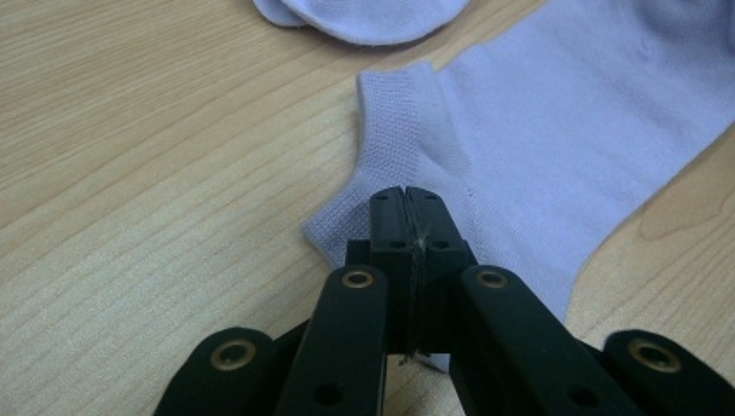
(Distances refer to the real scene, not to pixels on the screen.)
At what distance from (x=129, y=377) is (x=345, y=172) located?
8.0cm

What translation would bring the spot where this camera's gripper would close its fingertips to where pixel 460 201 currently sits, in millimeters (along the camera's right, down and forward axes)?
(17, -9, -4)

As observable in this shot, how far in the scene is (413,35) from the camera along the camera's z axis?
0.140 metres

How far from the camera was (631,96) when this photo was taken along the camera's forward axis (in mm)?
145

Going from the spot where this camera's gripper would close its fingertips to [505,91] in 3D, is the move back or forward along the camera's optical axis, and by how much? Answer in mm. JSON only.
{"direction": "forward", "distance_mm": 26}

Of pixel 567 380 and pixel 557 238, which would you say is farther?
pixel 557 238

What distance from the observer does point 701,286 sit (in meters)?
0.116

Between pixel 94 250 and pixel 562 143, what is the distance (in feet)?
0.499

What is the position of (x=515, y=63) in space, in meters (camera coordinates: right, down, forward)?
(0.058, -0.057, 0.147)

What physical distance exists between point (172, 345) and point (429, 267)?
0.073 metres

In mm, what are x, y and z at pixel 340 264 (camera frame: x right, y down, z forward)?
(-7, 15, 102)

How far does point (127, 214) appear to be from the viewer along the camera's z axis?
0.110 metres

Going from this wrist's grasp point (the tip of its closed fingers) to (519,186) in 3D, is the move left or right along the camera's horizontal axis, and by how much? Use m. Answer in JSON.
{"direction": "right", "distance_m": 0.040}

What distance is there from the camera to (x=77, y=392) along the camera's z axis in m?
0.090

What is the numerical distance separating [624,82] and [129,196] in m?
0.183

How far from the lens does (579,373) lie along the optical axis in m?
0.044

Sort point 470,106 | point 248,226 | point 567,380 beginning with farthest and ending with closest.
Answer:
1. point 470,106
2. point 248,226
3. point 567,380

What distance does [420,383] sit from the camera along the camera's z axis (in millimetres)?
97

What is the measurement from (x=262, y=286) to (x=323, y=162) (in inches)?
1.73

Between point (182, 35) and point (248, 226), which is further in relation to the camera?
point (182, 35)

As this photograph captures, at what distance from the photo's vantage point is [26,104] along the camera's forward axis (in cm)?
12.2

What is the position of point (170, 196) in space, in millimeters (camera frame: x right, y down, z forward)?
(-60, -4, 113)

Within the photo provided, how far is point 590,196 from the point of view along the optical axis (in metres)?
0.124

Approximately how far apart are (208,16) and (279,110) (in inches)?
2.13

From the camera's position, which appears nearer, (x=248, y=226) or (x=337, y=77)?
(x=248, y=226)

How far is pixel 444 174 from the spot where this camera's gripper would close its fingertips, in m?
0.024

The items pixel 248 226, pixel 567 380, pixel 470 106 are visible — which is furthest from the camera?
pixel 470 106
